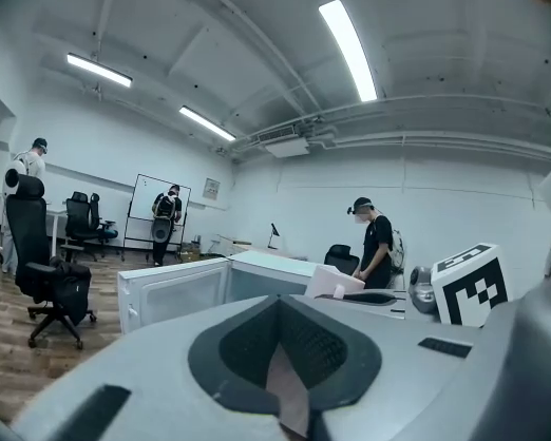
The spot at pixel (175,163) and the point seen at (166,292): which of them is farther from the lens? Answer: the spot at pixel (175,163)
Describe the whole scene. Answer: A wide-angle view shows a white-walled room with a wood-look floor, exposed ceiling pipes and long bright lights. Three people stand around the room among black office chairs, desks and a whiteboard. In the foreground are a dark gripper, a white surface and a cube with a black-and-white marker pattern.
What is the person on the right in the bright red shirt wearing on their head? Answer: The person on the right is wearing a black shirt, not a red one, and has a dark cap with a device at the front.
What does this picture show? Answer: It shows a fisheye view from a gripper in an office-like workspace where three people are standing among desks and chairs.
